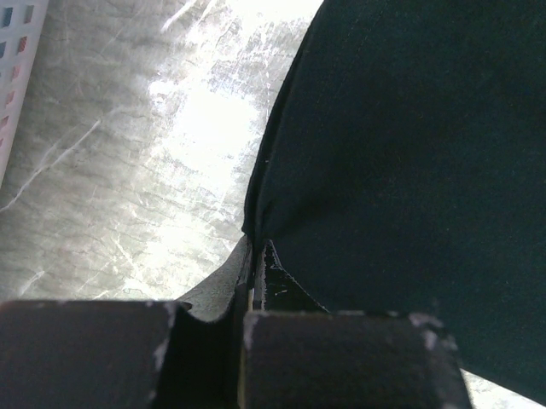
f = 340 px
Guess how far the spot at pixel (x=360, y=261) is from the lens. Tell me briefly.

In camera coordinates, the spot at pixel (x=360, y=261) has a depth of 16.6 centimetres.

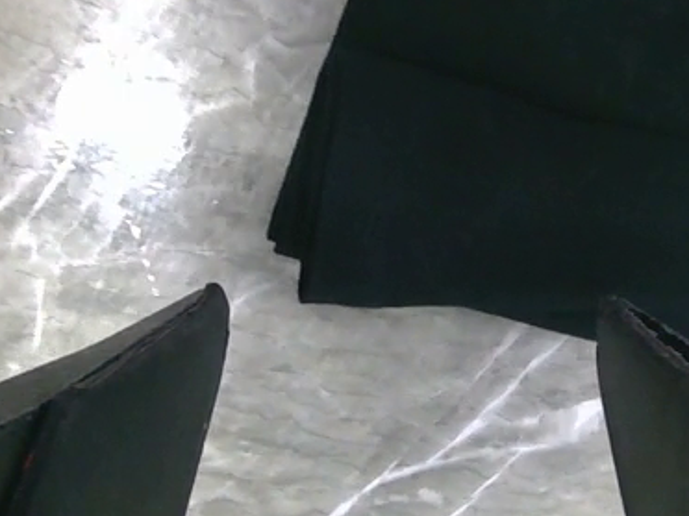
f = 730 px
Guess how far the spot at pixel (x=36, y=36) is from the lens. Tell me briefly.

In camera coordinates, the spot at pixel (x=36, y=36) has a depth of 17.1 centimetres.

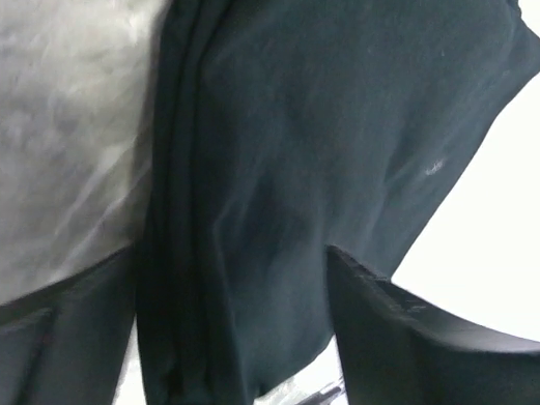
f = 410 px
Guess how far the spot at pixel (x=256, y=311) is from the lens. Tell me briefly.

In camera coordinates, the spot at pixel (x=256, y=311) has a depth of 16.8 centimetres.

